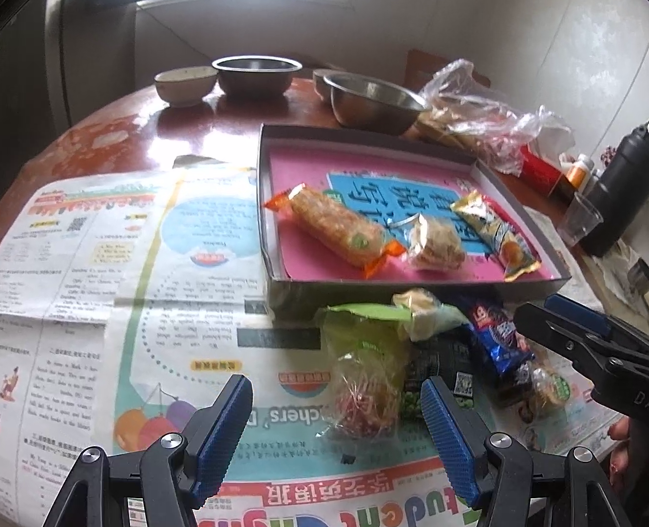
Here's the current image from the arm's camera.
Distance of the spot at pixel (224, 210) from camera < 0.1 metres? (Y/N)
N.
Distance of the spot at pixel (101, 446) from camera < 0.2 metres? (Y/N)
Y.
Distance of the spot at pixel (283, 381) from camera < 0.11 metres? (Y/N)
N.
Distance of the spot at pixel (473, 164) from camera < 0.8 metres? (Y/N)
Y.
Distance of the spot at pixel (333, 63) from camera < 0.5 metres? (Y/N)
N.
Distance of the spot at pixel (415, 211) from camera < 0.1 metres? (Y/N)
N.
